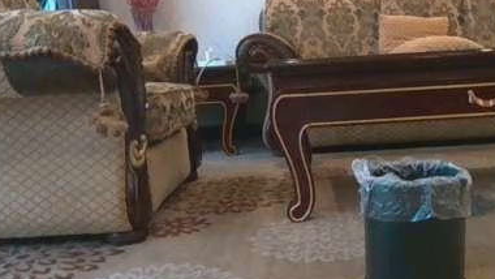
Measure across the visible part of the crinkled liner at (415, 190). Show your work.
Physical size: about 22.3 cm
Opposite edges: (360, 190), (470, 190)
Size in pixels = 470 - 360 = 110 px
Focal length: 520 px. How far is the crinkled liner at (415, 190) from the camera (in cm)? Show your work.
Distance = focal length * physical size / size in pixels = 520 * 22.3 / 110 = 105.4 cm
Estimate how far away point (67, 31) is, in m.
1.253
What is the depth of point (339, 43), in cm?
327.8
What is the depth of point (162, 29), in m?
3.574
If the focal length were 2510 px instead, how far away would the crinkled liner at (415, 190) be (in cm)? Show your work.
Distance = focal length * physical size / size in pixels = 2510 * 22.3 / 110 = 508.8 cm
